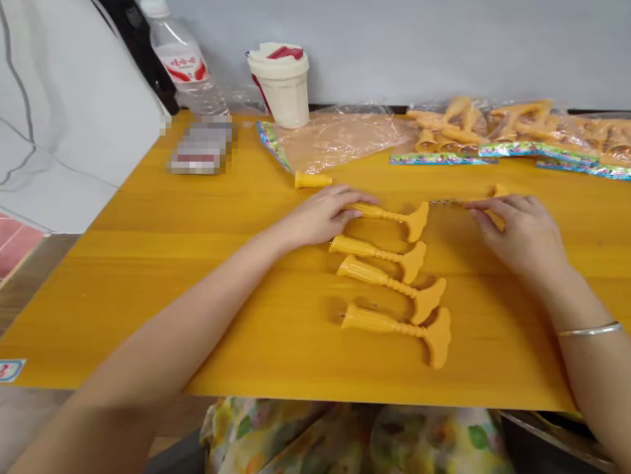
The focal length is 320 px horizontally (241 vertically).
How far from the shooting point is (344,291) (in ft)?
1.217

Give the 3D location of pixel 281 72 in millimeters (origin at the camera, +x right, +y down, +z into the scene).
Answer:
(-48, -314, 449)

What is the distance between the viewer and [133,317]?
39.3 centimetres

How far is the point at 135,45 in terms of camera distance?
0.504 m

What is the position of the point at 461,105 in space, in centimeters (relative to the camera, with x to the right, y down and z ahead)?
(25.4, -30.3, 50.7)

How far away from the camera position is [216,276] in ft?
1.045

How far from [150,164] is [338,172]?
30.4cm

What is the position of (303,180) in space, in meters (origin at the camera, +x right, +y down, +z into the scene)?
(-0.015, -0.108, 0.450)

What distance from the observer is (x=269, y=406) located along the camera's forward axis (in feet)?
1.590

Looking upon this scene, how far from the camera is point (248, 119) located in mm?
598

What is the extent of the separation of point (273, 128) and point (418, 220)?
33.8 cm

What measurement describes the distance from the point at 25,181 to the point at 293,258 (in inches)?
42.07

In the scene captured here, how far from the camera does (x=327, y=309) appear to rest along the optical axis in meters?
0.353

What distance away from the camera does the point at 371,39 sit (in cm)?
56.1

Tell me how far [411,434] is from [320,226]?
1.332 ft

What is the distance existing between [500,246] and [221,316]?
297mm

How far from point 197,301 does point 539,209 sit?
36.7 cm

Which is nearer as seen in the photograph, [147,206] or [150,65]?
[147,206]

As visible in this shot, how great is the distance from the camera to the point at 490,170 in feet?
1.572
